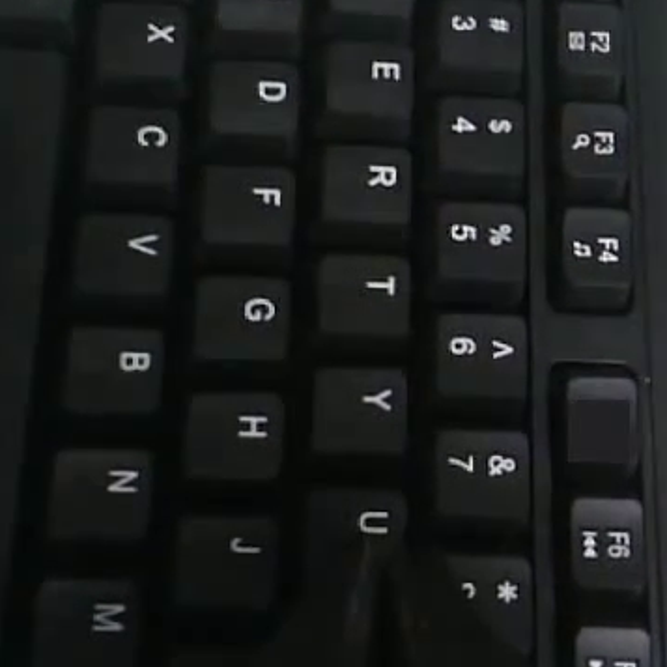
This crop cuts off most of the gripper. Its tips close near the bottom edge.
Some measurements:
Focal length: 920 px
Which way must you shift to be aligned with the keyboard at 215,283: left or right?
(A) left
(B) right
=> A
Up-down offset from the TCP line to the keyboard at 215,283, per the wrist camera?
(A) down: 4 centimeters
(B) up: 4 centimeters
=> B
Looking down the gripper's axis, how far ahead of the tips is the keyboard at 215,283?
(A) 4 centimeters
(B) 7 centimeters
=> A
